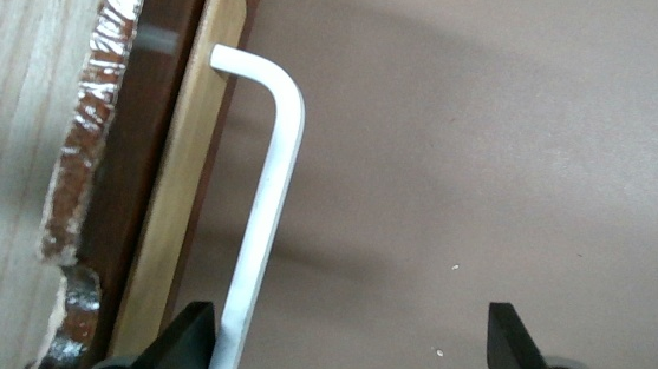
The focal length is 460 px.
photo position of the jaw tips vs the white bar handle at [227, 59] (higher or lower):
lower
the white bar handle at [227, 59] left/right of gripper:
left
